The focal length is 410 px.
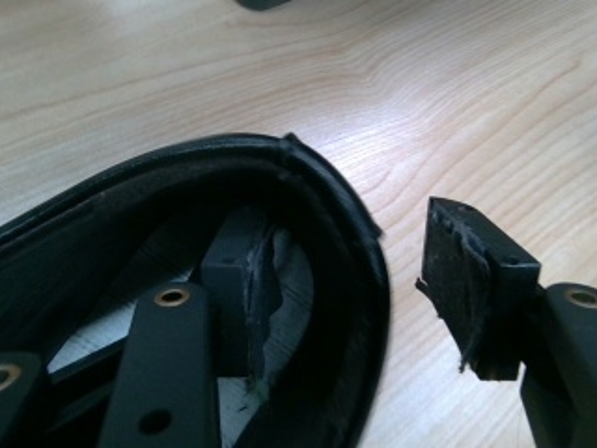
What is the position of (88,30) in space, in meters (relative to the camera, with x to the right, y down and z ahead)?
(-0.087, -0.080, 0.169)

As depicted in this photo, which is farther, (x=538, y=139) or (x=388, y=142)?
(x=538, y=139)

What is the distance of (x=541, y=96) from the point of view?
0.226 m

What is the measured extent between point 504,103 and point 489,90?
1.1cm

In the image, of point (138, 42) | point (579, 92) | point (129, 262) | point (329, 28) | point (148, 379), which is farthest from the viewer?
point (579, 92)

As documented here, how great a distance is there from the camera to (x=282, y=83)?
0.610 feet

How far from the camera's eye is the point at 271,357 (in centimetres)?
15.7

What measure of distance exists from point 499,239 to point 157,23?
16.7 centimetres

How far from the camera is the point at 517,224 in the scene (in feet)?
0.660

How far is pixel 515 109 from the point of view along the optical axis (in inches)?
8.61

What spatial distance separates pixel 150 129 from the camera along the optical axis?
0.545ft

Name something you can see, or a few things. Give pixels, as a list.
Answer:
- shoe collar [362, 271]

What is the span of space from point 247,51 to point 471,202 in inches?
5.08

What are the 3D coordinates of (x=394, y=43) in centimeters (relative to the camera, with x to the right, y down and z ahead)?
(5.0, -9.3, 20.8)

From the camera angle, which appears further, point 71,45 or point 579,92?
point 579,92

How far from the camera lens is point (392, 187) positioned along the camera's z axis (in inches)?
7.40

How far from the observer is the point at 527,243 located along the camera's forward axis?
200 millimetres

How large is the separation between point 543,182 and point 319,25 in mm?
143
